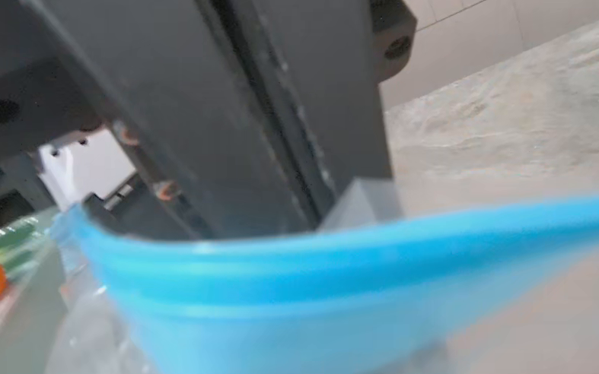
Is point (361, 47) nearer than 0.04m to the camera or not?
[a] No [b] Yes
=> [a]
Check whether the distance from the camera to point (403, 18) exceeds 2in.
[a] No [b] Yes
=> [b]
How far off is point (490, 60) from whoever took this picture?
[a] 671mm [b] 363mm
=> [a]
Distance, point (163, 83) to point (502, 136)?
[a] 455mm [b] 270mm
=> [a]
